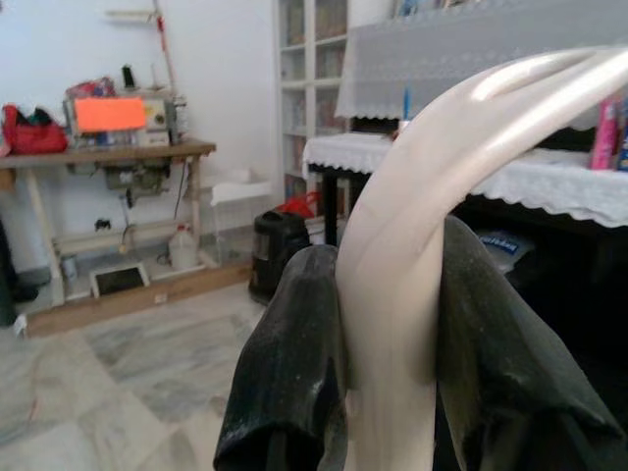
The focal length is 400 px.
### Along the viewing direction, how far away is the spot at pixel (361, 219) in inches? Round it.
~3 in

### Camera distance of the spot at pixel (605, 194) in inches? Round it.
~36 in

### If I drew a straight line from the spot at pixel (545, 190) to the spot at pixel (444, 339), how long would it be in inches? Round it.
~43 in

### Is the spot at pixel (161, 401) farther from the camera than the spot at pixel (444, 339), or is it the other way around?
The spot at pixel (161, 401)

